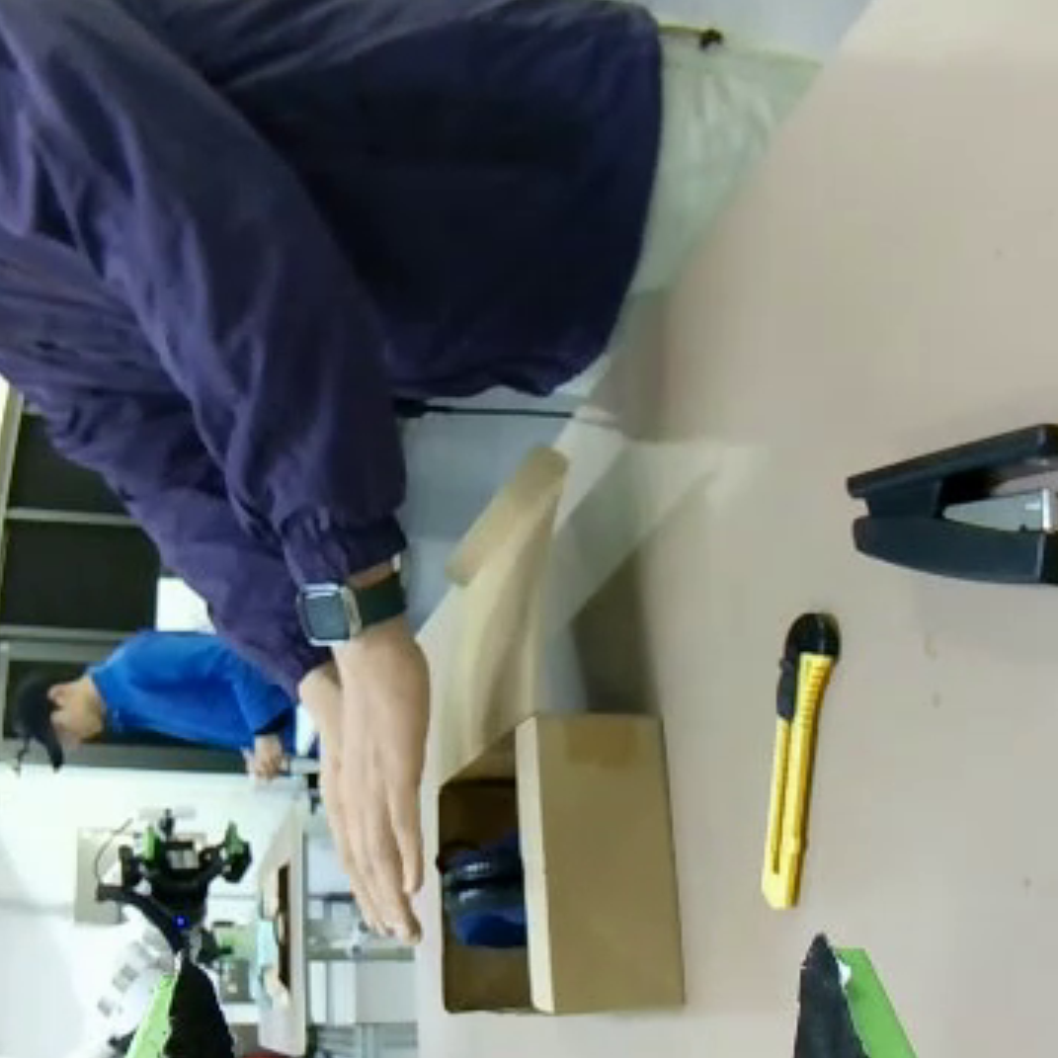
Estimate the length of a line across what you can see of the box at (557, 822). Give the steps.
Physical span ≈ 17.7 cm
Edges: (555, 715), (562, 1011)
Apparent span = sqrt((562 - 555)^2 + (1011 - 715)^2) = 296 px
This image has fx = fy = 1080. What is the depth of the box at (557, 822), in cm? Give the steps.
Depth = focal length * physical span / apparent span = 1080 * 17.7 / 296 = 64.6 cm
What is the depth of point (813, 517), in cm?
51.8
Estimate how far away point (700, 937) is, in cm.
61.4
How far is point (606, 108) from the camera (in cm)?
69.7
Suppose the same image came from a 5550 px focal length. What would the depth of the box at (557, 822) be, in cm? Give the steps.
Depth = focal length * physical span / apparent span = 5550 * 17.7 / 296 = 331.9 cm
